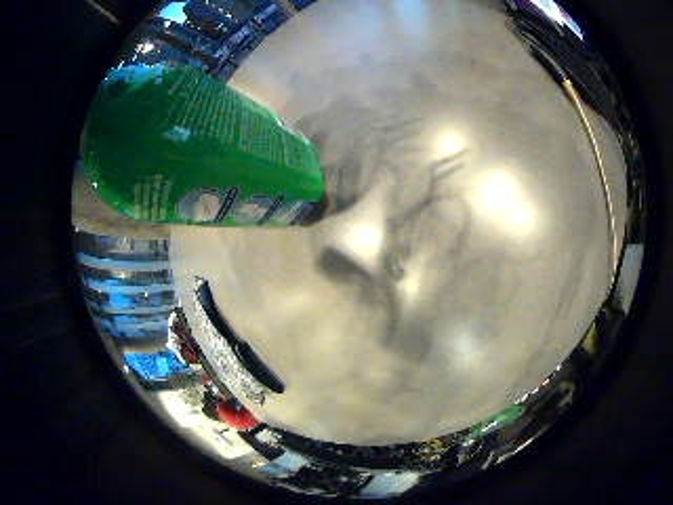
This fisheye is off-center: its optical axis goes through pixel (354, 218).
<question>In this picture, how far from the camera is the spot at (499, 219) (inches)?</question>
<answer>3.5</answer>
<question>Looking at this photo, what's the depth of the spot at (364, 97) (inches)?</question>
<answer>5.4</answer>
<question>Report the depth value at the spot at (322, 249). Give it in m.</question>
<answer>0.133</answer>
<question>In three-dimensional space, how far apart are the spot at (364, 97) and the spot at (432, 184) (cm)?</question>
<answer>10.7</answer>
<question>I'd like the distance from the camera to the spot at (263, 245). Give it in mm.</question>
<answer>161</answer>
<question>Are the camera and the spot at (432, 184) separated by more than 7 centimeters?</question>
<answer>yes</answer>
